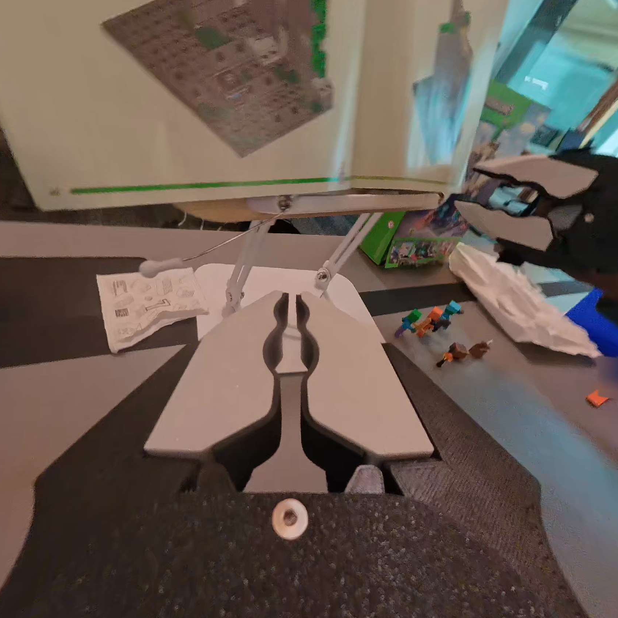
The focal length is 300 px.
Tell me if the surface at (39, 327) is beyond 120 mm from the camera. Yes.
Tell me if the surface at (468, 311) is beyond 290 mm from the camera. Yes.
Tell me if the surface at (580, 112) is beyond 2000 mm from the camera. Yes.
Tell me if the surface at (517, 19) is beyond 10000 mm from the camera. No.
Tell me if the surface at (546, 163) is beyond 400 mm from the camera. No.
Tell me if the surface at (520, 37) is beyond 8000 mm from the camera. No.
